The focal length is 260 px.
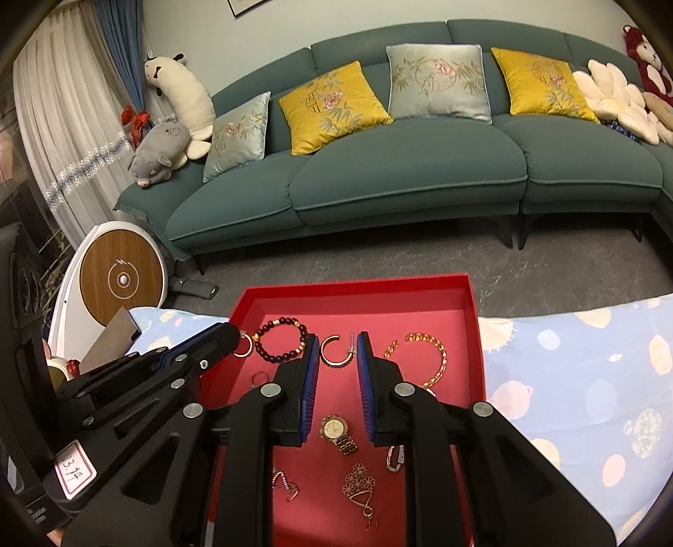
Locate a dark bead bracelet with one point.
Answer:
(280, 341)

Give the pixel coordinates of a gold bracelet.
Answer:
(442,368)

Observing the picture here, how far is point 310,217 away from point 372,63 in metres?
0.86

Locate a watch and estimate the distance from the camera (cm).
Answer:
(337, 431), 17.4 cm

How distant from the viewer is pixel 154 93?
1165 mm

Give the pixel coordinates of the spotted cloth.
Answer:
(589, 379)

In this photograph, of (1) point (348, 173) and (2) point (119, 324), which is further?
(1) point (348, 173)

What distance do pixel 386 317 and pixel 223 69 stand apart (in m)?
1.76

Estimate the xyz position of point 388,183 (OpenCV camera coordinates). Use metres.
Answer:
(0.136, -0.236, 0.644)

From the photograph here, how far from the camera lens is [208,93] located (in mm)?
1256

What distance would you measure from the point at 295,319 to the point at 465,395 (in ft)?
0.64

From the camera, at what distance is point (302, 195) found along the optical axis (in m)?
0.75

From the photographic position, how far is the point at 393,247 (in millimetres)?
958

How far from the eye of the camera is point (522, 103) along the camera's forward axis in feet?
2.06

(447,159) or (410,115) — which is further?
(410,115)

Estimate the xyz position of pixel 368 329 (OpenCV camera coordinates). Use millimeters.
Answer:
(32, 57, 255)

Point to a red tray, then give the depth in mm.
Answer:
[473,320], 179 mm

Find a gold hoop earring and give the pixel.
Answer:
(335, 351)

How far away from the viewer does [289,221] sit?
81.8 centimetres

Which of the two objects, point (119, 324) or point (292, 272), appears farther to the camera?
point (292, 272)

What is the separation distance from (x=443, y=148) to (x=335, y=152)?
1.142 ft

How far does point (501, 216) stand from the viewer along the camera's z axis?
708mm

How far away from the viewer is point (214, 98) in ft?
4.03
